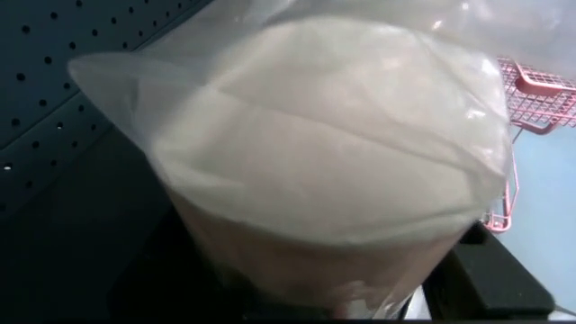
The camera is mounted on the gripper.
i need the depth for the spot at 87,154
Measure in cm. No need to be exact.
27 cm
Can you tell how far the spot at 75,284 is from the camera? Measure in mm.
214 mm
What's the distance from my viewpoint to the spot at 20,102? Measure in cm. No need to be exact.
23 cm
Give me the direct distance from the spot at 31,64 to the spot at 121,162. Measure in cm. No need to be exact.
10 cm
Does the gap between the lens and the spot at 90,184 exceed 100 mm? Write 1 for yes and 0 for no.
1
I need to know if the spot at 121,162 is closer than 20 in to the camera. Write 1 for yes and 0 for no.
1
